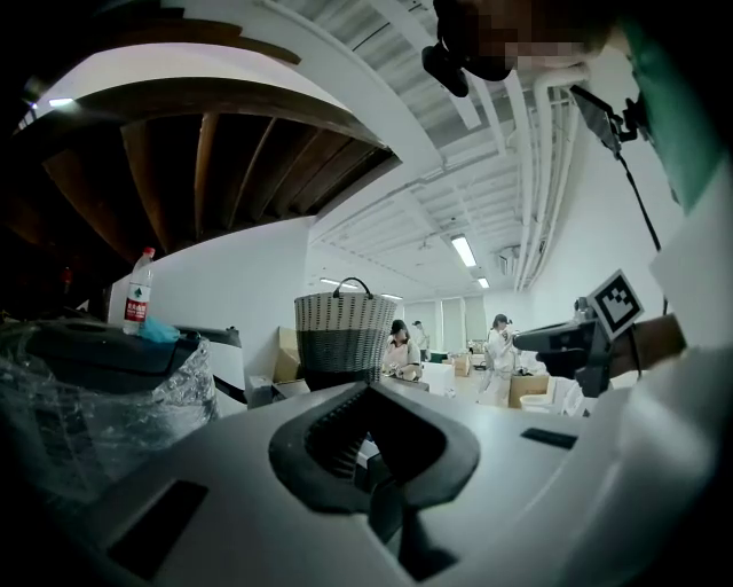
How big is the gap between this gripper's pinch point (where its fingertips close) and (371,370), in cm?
58.5

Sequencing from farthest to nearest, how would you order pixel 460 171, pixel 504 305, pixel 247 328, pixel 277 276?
pixel 504 305 → pixel 277 276 → pixel 247 328 → pixel 460 171

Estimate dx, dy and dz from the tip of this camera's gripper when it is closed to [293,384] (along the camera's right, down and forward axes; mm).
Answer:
(-364, 394, 661)

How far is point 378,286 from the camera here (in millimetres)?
4632

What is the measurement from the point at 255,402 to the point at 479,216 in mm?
3222

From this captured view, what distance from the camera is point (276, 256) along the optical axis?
67.83 inches

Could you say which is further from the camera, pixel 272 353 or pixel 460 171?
pixel 272 353

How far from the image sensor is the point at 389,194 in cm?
153.2

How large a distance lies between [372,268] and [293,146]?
3.195 meters

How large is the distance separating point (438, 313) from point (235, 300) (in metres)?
4.803

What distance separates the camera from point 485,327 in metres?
4.291

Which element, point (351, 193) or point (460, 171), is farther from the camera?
point (351, 193)

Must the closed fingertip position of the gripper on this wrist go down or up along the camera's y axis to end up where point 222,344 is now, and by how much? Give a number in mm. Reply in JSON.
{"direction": "down", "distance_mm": 249}

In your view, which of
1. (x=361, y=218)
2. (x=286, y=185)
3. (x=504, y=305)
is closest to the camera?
(x=286, y=185)

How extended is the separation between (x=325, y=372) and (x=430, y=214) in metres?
2.303

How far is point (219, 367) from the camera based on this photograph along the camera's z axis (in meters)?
0.807

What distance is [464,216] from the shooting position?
2.086 meters

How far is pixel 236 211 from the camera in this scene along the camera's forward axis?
50.89 inches

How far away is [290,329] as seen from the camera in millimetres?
1778

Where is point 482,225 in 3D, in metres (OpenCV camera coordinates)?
(1.759, -1.048, 2.193)

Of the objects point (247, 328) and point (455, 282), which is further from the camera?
point (455, 282)

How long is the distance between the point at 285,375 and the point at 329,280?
308.8 centimetres

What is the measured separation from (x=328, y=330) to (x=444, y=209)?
223.0 cm

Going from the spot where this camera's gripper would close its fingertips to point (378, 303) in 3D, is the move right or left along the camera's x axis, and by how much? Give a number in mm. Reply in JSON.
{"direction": "right", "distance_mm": 43}

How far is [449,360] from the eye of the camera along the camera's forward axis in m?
4.227

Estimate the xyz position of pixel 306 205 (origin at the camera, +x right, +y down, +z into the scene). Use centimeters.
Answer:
(-65.4, -99.5, 174.2)

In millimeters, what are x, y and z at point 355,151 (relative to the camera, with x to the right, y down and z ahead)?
(-73, -1096, 1097)
